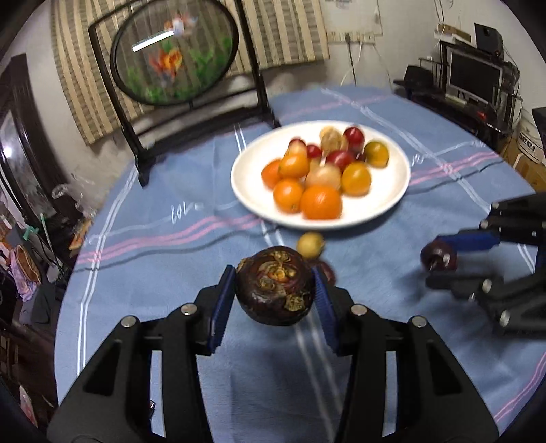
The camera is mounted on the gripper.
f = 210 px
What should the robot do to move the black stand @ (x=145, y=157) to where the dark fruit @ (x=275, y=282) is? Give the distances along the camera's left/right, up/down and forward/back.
right: 32.6 centimeters, down: 18.2 centimeters and back: 34.5 centimeters
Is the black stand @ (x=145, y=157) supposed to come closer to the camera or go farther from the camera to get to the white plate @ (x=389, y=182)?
closer
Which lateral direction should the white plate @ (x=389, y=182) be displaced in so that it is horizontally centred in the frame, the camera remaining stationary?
left
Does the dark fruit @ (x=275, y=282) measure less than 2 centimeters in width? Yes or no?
no
